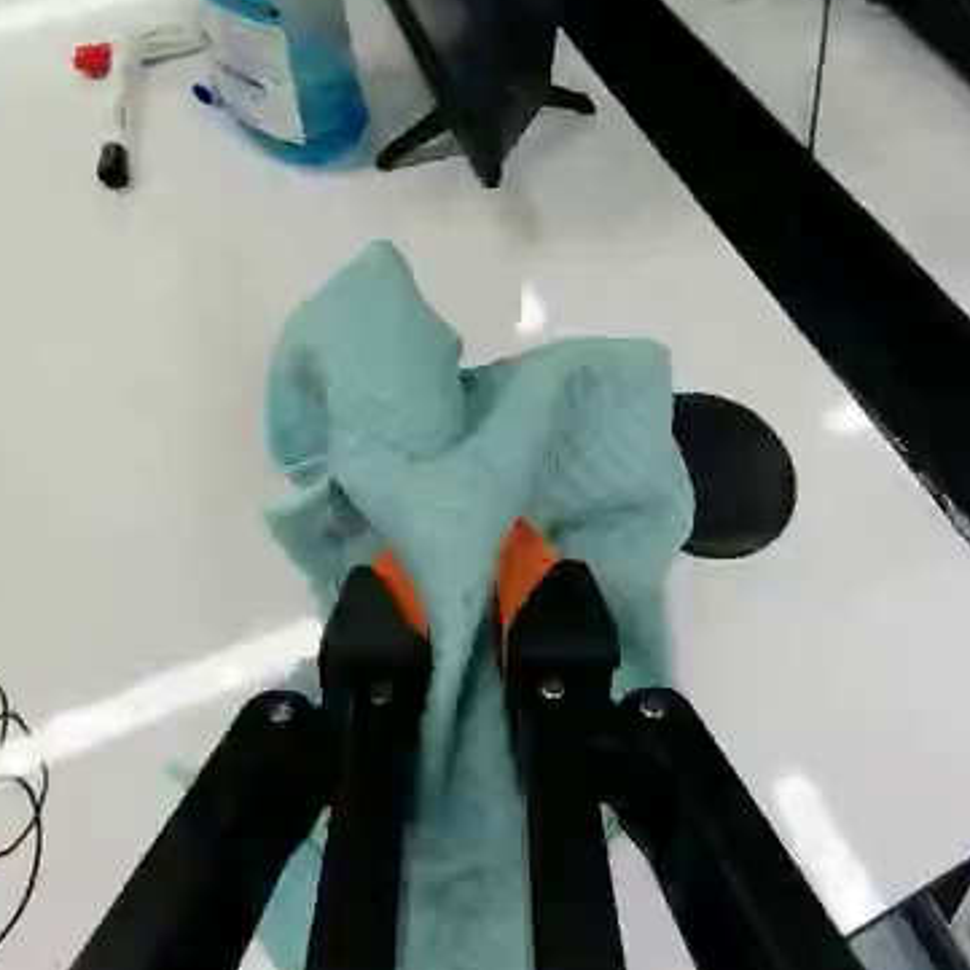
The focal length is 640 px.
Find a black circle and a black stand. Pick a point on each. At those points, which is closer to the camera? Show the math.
Black circle: at (737, 460), depth ≈ 32.8 cm
Black stand: at (396, 151), depth ≈ 41.0 cm
Comparison: 32.8 < 41.0
Closer: black circle
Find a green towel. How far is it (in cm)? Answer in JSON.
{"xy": [415, 455], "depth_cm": 16.6}
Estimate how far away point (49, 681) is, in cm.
28.4
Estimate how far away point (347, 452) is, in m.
0.169
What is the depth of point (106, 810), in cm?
26.2
